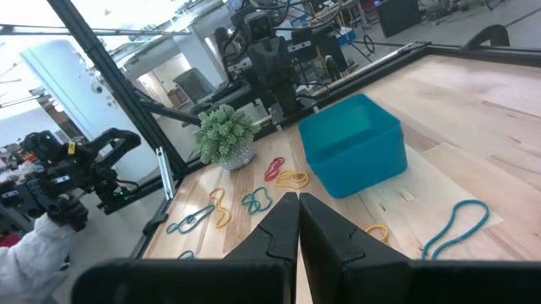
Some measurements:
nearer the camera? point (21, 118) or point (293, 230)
Point (293, 230)
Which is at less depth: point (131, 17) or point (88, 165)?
Point (88, 165)
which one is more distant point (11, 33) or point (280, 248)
Point (11, 33)
